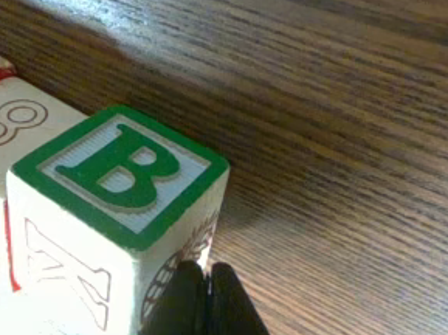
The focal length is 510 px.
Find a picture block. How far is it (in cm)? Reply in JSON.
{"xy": [115, 191], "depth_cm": 8.5}
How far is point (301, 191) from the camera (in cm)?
9.1
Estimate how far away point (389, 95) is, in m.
0.075
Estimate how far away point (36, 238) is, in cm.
8.8
